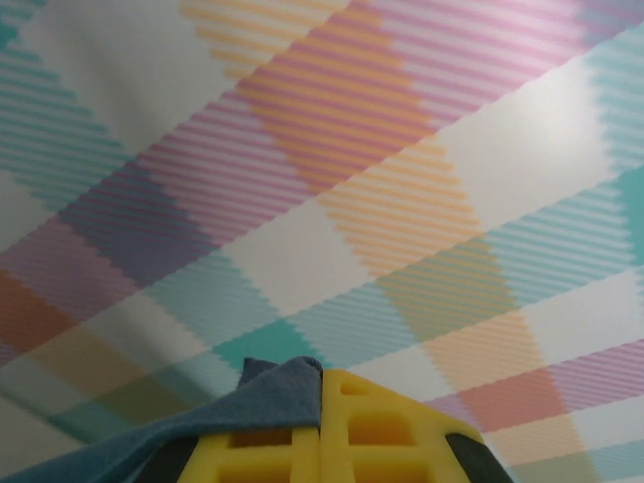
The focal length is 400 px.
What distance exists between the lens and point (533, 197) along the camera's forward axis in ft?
0.854

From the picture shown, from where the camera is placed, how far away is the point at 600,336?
33.5cm

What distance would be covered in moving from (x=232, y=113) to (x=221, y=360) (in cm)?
24.3

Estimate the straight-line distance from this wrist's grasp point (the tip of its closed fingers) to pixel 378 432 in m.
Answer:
0.024

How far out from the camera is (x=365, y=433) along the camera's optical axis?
0.071 meters

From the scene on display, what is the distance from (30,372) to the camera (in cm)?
41.1

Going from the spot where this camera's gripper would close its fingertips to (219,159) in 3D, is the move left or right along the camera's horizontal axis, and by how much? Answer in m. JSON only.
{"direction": "left", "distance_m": 0.063}

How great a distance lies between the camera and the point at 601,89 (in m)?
0.218

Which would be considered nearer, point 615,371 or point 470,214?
point 470,214

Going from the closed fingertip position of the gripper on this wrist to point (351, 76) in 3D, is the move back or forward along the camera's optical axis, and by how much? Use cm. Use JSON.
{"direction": "forward", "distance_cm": 12.9}

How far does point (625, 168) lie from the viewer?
0.245m

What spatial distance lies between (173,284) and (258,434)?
27.7cm

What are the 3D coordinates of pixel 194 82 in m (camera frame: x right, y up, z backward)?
(-0.071, 0.094, -0.229)

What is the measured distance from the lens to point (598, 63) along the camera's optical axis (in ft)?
0.691

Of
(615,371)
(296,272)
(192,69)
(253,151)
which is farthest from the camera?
(615,371)

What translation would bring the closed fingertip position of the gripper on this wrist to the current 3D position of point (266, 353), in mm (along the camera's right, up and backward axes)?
(-48, -69, -278)

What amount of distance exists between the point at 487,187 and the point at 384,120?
83mm

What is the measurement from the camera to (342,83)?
224mm

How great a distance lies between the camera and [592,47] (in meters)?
0.206

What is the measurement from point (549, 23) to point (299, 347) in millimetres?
298

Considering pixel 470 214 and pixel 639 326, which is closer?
pixel 470 214

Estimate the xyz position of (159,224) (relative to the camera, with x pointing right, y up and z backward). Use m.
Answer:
(-0.115, 0.013, -0.290)

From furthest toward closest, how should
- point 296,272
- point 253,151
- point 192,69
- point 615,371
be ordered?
point 615,371, point 296,272, point 253,151, point 192,69

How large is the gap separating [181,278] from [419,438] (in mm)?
287

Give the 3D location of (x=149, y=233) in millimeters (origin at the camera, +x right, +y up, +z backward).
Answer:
(-125, 7, -296)

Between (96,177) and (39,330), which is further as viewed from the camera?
(39,330)

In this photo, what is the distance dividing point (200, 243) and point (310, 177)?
0.101m
